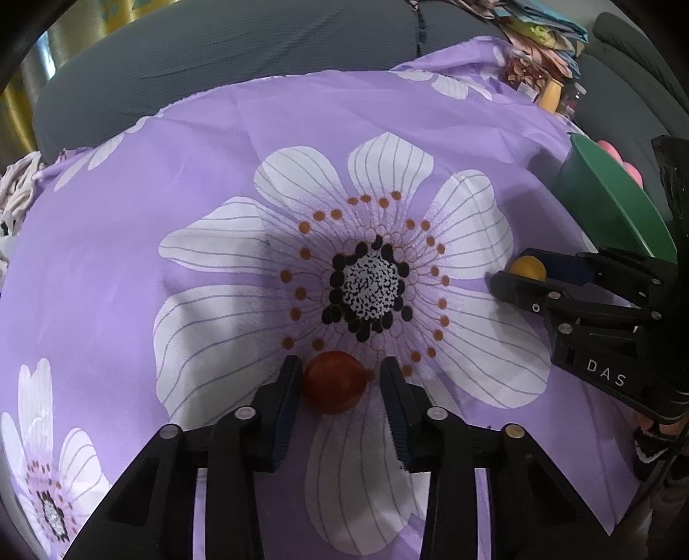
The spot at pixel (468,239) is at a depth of 0.15 m.
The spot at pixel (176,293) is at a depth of 0.11 m.
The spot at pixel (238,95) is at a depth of 0.25 m.
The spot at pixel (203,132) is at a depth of 0.19 m.
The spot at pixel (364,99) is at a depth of 0.25 m.
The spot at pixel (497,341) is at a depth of 0.13 m.
